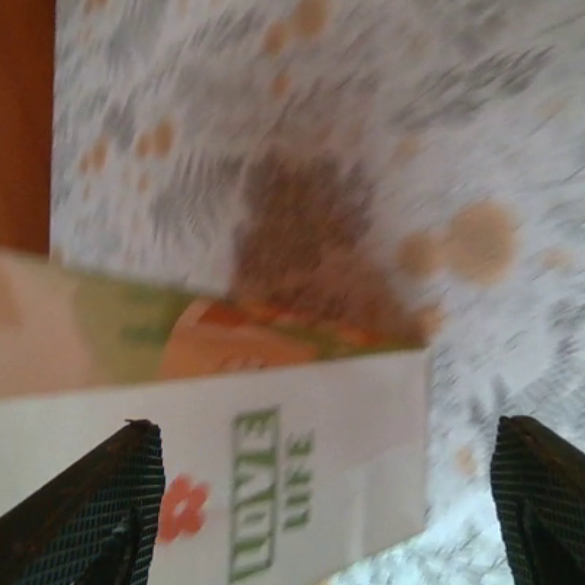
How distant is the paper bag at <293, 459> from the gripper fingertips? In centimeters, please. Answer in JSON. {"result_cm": 17.5}
